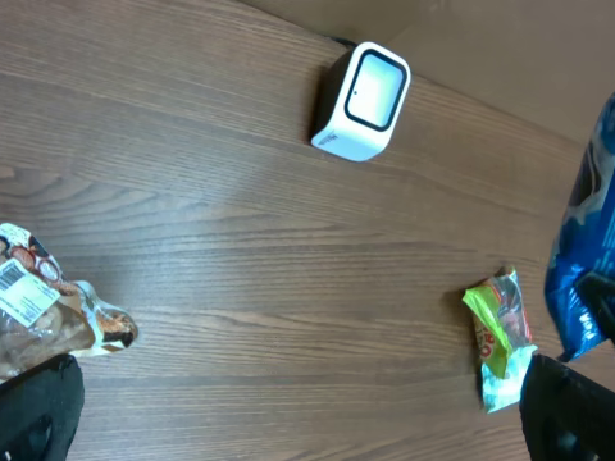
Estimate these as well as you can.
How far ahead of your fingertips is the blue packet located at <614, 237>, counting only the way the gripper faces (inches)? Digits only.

6.0

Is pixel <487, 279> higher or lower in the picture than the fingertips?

higher

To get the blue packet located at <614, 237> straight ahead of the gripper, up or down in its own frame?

down

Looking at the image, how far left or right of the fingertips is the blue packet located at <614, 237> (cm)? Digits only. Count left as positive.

-19.3

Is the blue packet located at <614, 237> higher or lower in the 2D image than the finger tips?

higher

